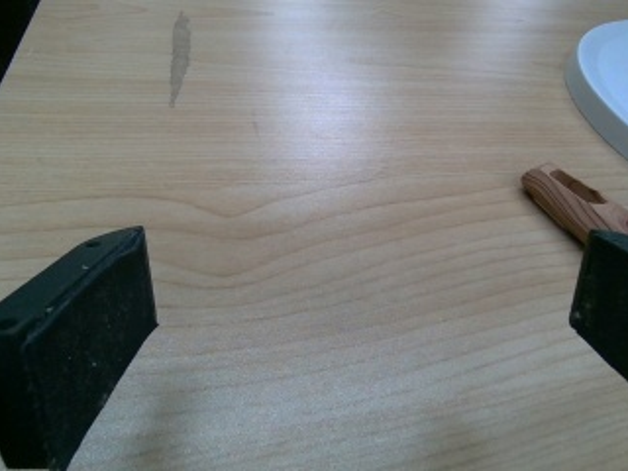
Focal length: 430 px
- Let me check the distance from the surface at (328, 175) to the surface at (442, 85). (in centimeters) Number only.
= 9.9
- How far do you reckon the surface at (55, 146) is from the surface at (116, 289)? (in centimeters) Number only.
= 11.7
- Determine whether the surface at (407, 373) or the surface at (328, 175) is closer to the camera.
= surface at (407, 373)
- Let me know the depth of the surface at (55, 146). (in centimeters) Number only.
= 16.4
- Which is at a greater distance from the camera, the surface at (442, 85) or the surface at (116, 289)?
= surface at (442, 85)
- camera-to-surface at (548, 130) minus camera-to-surface at (391, 250)? (in centimeters) Number only.
= 5.8
